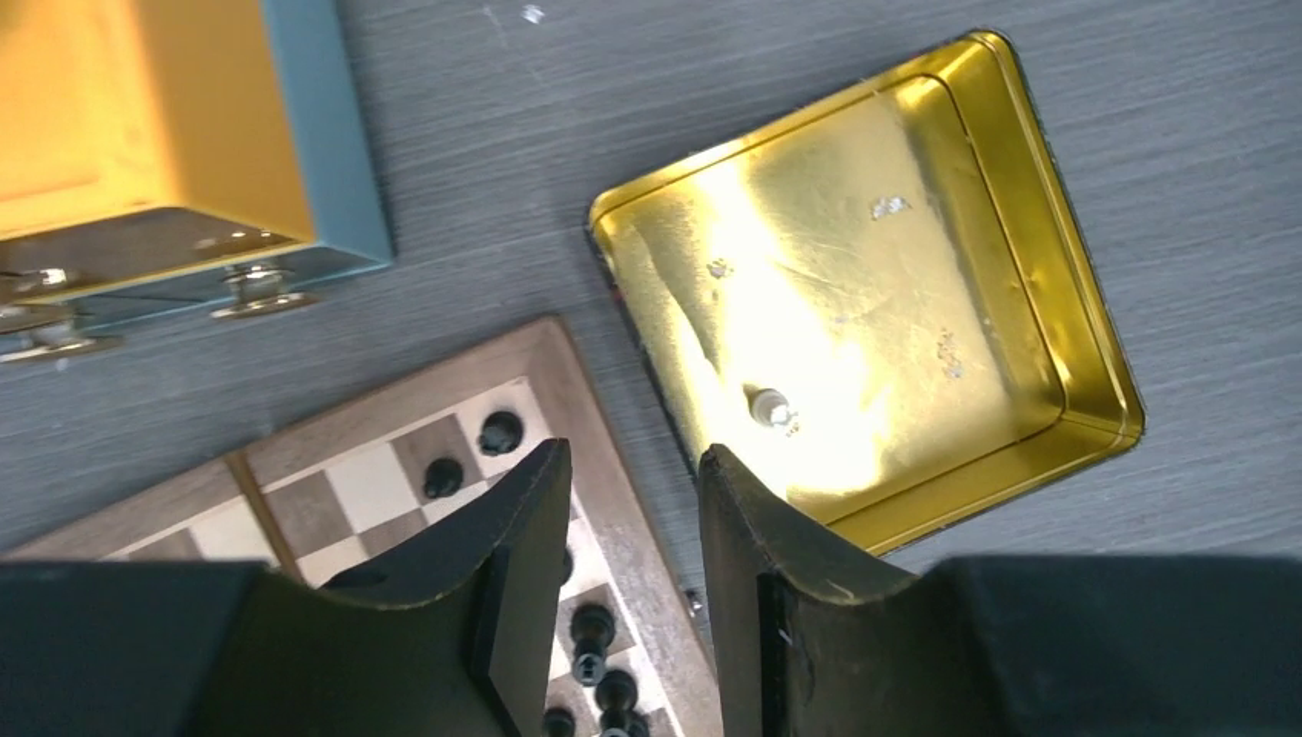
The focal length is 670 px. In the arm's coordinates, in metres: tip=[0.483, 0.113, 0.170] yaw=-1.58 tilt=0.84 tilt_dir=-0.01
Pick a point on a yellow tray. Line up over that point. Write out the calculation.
Yellow tray: pixel (848, 260)
Going straight down, the gripper lands at: (632, 406)
Error right in the image: about 0.095 m
Error up in the image: about 0.065 m
Image right, in the arm's axes = (cos(yaw), sin(yaw)) = (cos(-1.58), sin(-1.58)) = (-0.009, -1.000)
Image up, in the arm's axes = (-sin(yaw), cos(yaw)) = (1.000, -0.009)
Move = error right * image right + error up * image up = 0.095 * (-0.009, -1.000) + 0.065 * (1.000, -0.009) = (0.064, -0.096) m
Goal = tip + move = (0.483, 0.113) + (0.064, -0.096) = (0.547, 0.017) m
Length of the move = sqrt(0.064^2 + (-0.096)^2) = 0.115 m
Lined up to begin with (within 0.02 m)? 0.115 >= 0.02, so no
